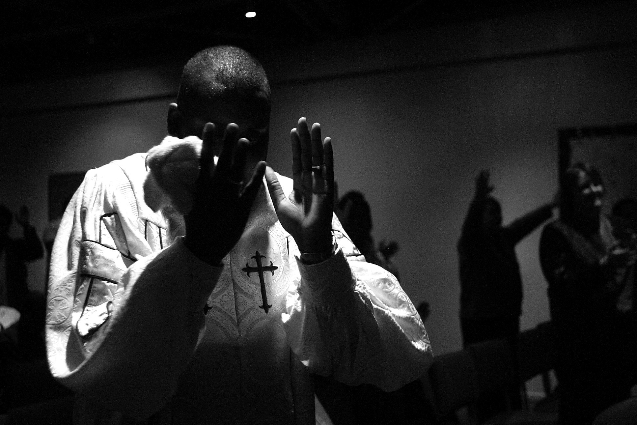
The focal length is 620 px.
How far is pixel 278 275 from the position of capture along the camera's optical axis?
101 centimetres

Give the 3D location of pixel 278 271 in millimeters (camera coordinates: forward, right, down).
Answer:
(1012, -66, 96)

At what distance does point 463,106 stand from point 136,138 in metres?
1.67

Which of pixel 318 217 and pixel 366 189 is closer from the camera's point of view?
pixel 318 217

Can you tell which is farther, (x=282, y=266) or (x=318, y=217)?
(x=282, y=266)

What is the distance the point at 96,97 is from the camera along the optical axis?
172 cm

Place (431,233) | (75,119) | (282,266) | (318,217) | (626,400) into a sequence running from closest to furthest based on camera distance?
(318,217)
(282,266)
(75,119)
(626,400)
(431,233)

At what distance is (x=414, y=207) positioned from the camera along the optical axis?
2.71 metres

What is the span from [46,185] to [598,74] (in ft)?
8.33

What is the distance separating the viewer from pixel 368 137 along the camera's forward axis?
2231 millimetres

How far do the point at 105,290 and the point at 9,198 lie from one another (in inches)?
37.5

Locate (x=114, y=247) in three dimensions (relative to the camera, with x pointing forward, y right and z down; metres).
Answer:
(0.90, -0.29, 0.05)

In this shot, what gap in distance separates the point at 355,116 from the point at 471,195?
3.44 feet

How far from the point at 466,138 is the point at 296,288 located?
211 cm

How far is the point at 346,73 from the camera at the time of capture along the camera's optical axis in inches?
87.7

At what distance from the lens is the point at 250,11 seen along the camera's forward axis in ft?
5.25

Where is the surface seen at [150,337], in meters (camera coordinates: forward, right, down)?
(0.81, -0.22, 0.16)

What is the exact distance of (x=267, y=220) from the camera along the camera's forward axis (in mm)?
1035

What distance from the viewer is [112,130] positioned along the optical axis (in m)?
1.73

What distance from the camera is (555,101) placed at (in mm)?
3100

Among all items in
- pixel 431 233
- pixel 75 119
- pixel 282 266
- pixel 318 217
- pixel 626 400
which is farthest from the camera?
pixel 431 233

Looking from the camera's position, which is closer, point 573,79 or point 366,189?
point 366,189

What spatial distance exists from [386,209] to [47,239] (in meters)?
1.31
